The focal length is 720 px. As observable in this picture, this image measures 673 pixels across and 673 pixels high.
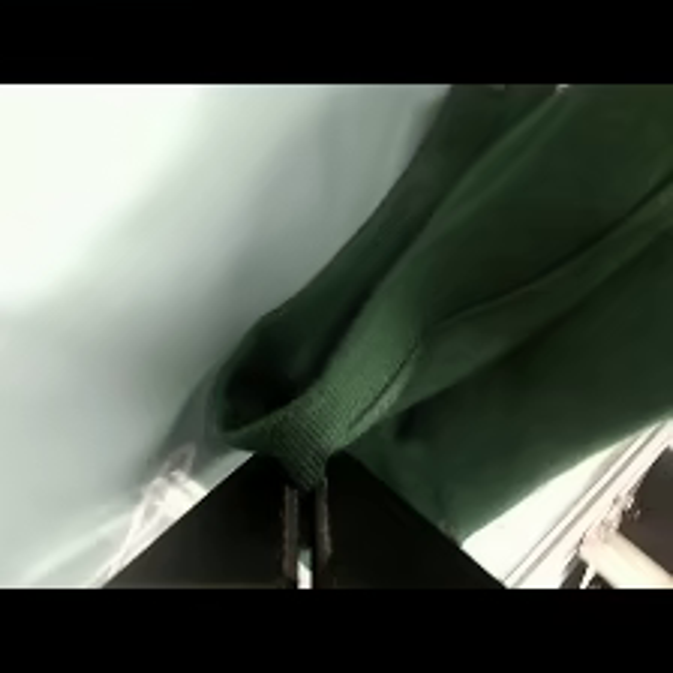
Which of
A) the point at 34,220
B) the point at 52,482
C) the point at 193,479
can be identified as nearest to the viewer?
the point at 34,220

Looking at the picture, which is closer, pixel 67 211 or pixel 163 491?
pixel 67 211

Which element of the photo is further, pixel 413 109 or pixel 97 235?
pixel 413 109

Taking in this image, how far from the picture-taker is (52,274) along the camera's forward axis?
111 millimetres

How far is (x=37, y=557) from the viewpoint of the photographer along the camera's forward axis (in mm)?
134

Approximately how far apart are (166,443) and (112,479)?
0.013 m

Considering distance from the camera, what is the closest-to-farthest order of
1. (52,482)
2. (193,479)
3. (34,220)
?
(34,220) → (52,482) → (193,479)

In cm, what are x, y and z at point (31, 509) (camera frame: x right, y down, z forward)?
(-5.0, 2.9, 12.8)

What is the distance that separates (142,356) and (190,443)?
2.7 centimetres

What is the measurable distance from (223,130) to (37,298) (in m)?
0.042

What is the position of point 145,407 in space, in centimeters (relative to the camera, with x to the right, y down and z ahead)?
(-3.2, 1.1, 13.8)

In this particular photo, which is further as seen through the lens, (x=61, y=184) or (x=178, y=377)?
(x=178, y=377)

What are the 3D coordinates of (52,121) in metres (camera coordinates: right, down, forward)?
(-0.036, -0.032, 0.101)

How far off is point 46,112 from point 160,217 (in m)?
0.027

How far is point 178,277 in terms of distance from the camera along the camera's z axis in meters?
0.130

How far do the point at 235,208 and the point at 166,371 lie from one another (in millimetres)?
33

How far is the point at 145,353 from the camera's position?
13.2 centimetres

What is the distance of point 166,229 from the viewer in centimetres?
12.3

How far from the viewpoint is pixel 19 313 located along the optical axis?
0.110m

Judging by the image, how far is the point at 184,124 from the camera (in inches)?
4.61

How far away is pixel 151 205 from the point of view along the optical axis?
0.119 metres

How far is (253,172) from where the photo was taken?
0.434 ft
